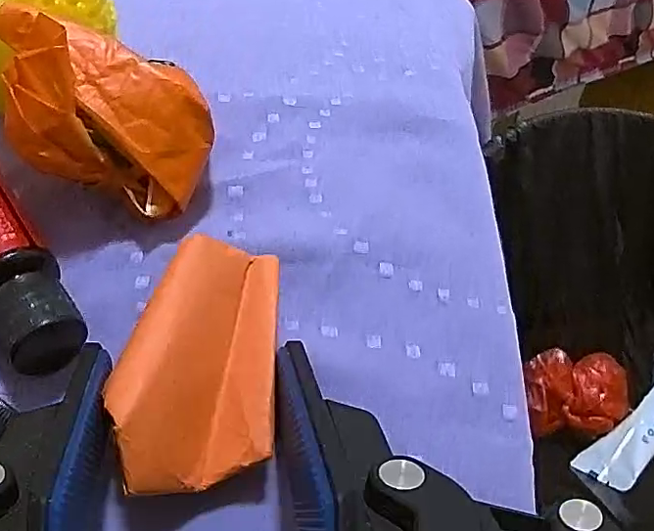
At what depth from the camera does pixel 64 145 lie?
0.130 m

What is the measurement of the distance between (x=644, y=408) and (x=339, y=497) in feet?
1.041

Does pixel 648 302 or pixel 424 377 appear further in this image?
pixel 648 302

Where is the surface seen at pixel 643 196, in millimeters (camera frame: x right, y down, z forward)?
(196, -37, 332)

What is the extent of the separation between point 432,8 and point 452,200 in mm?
102

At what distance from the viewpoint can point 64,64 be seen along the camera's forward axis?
4.89 inches

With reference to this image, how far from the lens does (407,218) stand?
15.5 cm

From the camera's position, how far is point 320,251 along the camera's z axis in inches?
5.82

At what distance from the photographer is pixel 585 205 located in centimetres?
32.9

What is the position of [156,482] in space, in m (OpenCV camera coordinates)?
(-0.029, 0.040, 0.100)

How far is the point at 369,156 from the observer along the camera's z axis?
0.549 ft

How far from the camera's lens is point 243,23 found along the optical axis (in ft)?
0.668

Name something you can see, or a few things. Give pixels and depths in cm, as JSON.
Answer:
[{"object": "folded orange paper", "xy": [202, 366], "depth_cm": 11.2}, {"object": "crumpled orange bag", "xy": [114, 110], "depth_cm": 13.1}, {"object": "black cap", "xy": [38, 326], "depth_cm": 11.2}, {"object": "red wad", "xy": [575, 388], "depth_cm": 33.3}, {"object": "white packet", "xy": [634, 432], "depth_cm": 31.4}, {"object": "purple tablecloth", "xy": [292, 23], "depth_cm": 20.4}]

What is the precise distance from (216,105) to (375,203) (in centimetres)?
5.9

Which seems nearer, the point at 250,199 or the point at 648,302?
the point at 250,199

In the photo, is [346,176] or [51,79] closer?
[51,79]

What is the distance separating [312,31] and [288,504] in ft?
0.515

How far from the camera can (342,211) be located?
6.12 inches
